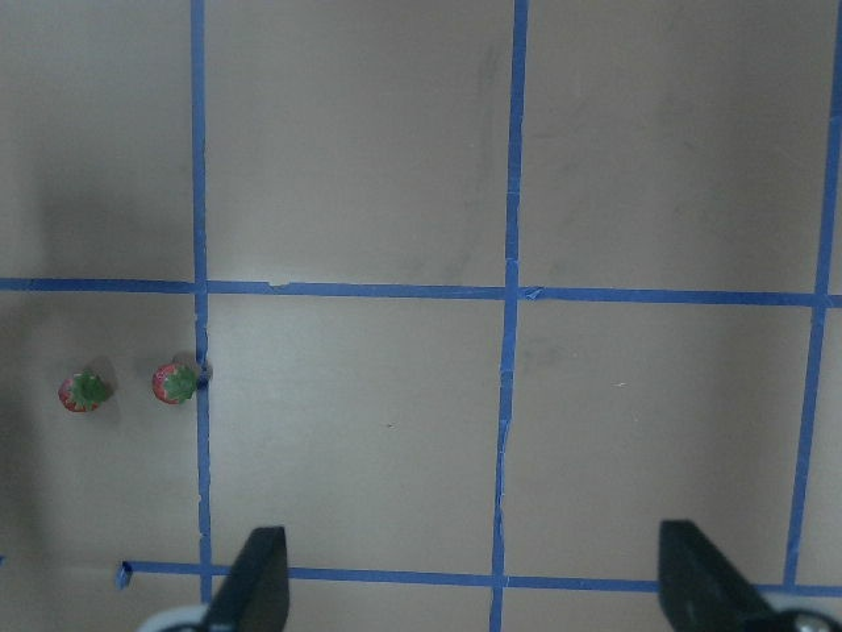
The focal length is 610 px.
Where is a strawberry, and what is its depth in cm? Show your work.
Pixel: (174, 381)
Endpoints: (153, 383), (196, 383)
Size in the image = 196 - 153 = 43 px
Real size ≈ 3.1 cm
Distance from the camera = focal length × real size / size in the image = 610 × 3.1 / 43 = 44.0 cm
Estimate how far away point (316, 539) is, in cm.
50.0
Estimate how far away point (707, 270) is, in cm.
46.5
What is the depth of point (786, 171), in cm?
45.4
